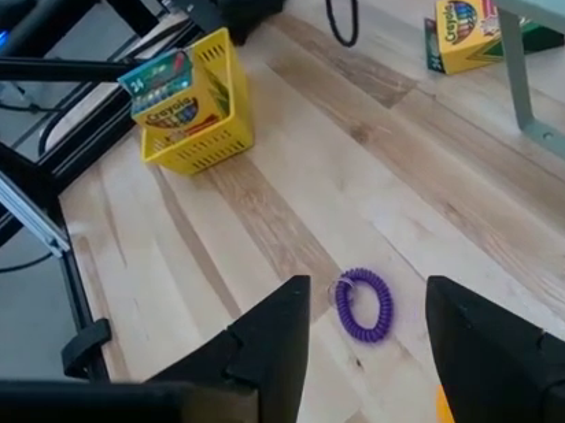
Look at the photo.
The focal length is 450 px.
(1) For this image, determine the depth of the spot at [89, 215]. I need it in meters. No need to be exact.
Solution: 0.57
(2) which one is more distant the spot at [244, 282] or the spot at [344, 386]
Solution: spot at [244, 282]
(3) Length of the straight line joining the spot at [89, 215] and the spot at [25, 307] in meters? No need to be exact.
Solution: 1.71
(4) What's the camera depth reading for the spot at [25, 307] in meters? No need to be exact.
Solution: 2.00
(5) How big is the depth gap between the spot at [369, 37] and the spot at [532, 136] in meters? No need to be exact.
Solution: 0.15
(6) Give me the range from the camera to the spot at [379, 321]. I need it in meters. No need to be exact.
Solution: 0.32
